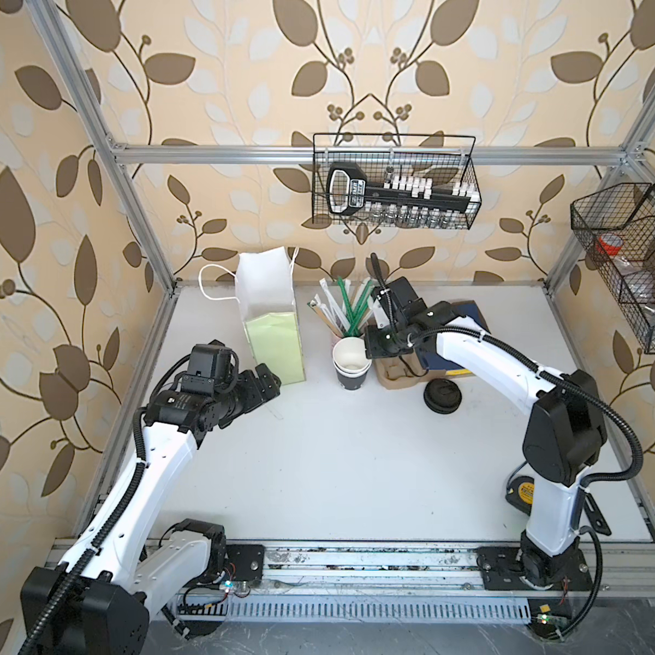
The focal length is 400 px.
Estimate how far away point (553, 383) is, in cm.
51.1
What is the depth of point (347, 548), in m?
0.783
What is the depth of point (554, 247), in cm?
116.2
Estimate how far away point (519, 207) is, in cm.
105.8
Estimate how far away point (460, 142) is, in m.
0.922
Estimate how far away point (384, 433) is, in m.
0.932
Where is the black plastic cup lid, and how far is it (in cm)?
(441, 396), 96.3 cm
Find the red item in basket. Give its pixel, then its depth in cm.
(608, 244), 88.8 cm
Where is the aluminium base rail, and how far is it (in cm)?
(266, 581), 74.3 cm
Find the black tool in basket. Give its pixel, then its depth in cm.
(349, 193), 86.1 cm
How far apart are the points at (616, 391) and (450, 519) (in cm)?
52.9
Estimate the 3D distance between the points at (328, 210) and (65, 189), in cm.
54.6
